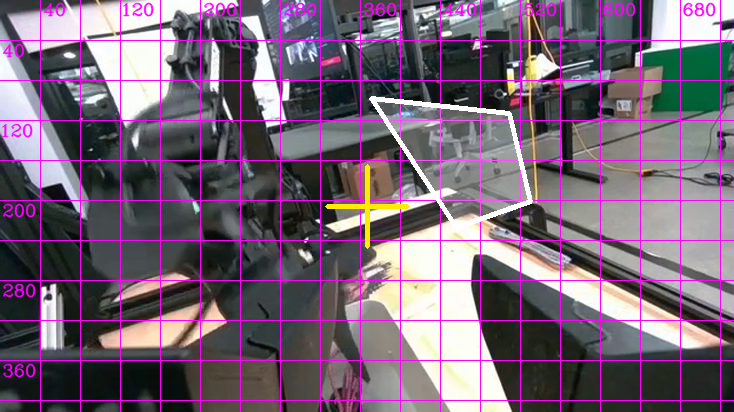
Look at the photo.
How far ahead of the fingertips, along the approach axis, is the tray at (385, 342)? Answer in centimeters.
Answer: 23.2
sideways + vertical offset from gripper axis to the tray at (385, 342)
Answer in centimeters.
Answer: left: 0.0 / down: 22.4
